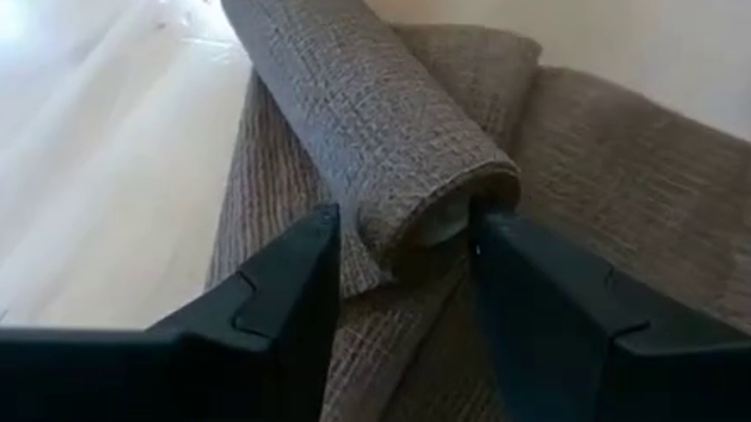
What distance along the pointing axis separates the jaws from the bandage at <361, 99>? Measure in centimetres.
approximately 1.9 cm
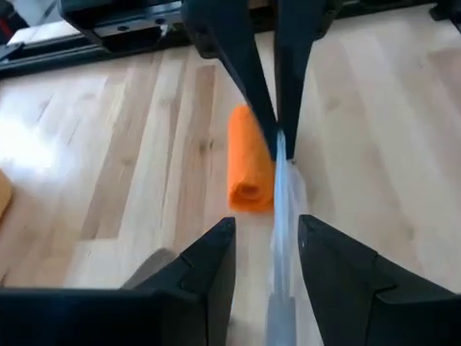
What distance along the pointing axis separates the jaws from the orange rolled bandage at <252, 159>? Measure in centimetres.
approximately 17.1 cm
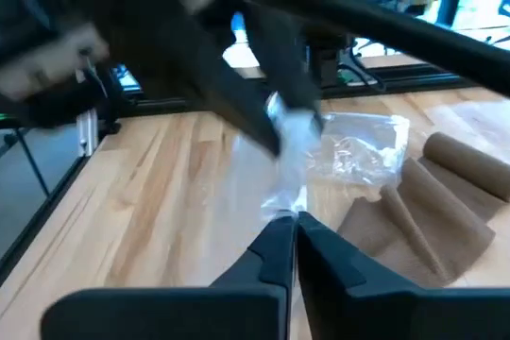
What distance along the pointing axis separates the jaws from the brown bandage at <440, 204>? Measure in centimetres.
approximately 16.5 cm
